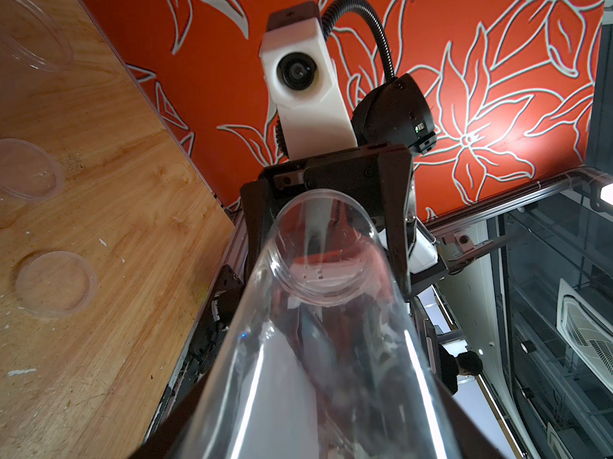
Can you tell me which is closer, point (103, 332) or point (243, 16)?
point (103, 332)

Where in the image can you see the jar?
(300, 377)

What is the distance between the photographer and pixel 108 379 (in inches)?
11.86

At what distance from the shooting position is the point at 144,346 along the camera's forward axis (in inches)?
13.91

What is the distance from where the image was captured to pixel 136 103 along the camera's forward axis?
0.497 m

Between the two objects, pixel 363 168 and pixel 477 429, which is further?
pixel 363 168

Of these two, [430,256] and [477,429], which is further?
[430,256]

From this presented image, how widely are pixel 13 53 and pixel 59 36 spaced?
0.316 feet

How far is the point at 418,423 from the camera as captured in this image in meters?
0.069

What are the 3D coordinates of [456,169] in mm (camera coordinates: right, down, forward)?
(418, -156, 699)

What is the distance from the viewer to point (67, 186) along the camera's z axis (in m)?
0.330

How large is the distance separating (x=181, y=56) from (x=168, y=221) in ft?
1.181

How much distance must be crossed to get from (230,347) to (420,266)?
1.476 feet

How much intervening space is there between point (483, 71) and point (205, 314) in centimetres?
76.7

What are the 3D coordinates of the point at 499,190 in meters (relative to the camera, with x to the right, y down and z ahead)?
(0.561, -0.107, 0.730)

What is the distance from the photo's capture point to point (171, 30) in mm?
542

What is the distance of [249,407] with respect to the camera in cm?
7.3

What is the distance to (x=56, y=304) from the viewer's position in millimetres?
281
